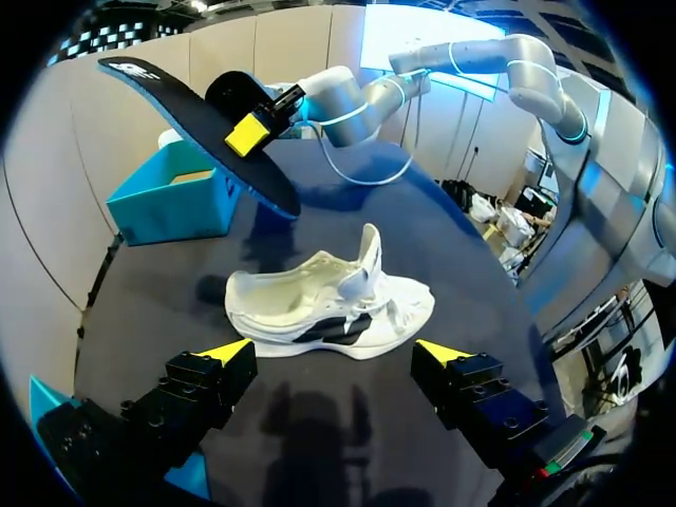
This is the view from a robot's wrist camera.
For the point at <494, 280> versus the point at <249, 176>, the deeper object is the point at <494, 280>.
From where the picture was taken, the point at <432, 94> is about 1566 millimetres away.
distance from the point at <354, 210> to the point at <402, 314> is roughly 321 millimetres
The point at <249, 176> lies at a distance from the point at <494, 280> of about 514 millimetres.
Of the point at <510, 148> and the point at <239, 238>, the more remote from the camera is the point at <510, 148>.
Seen from the camera, the point at <402, 314> lies at a depth of 274 millimetres.
The picture puts the point at <354, 210> at a depth of 531 millimetres.
Taking depth into account, the point at <432, 94> and the point at <510, 148> are 1195 millimetres apart.
